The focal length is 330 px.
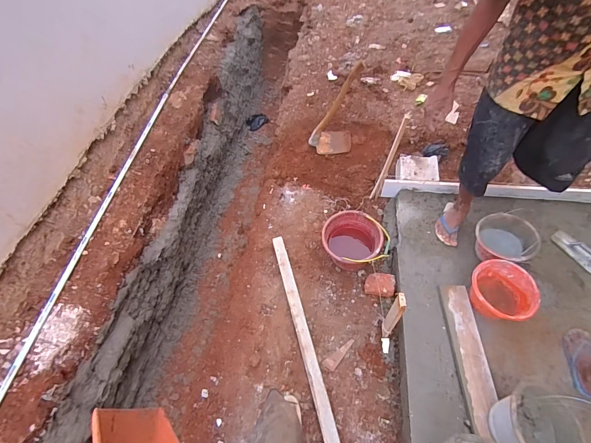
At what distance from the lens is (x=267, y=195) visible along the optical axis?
1986 millimetres

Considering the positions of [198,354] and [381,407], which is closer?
[381,407]

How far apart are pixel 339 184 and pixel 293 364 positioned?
3.396 ft

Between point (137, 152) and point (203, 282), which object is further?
point (203, 282)

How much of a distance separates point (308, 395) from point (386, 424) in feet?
1.045

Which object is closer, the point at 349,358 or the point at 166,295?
the point at 349,358

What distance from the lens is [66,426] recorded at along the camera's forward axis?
1.410 m

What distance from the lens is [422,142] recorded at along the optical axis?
6.666 ft

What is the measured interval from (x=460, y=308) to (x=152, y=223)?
1.741m

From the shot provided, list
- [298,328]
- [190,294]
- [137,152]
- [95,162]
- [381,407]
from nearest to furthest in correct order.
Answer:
[381,407], [298,328], [95,162], [137,152], [190,294]

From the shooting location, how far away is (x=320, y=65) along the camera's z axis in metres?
2.611

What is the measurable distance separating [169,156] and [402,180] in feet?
4.962

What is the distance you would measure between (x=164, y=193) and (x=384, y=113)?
5.159 feet

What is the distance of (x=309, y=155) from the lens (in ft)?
7.126

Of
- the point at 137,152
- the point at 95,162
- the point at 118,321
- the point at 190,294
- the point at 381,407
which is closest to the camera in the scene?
the point at 381,407

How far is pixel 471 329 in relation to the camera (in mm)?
1332

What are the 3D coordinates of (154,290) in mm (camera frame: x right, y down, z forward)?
(-880, 431, 2038)

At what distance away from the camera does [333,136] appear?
2219 millimetres

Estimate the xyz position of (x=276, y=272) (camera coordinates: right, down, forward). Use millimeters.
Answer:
(-98, 272, 1740)

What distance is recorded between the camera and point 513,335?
1351mm

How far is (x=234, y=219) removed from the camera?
2899 mm

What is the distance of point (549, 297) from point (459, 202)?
22.15 inches

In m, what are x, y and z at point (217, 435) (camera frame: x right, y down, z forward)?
(-0.309, 0.847, 1.301)
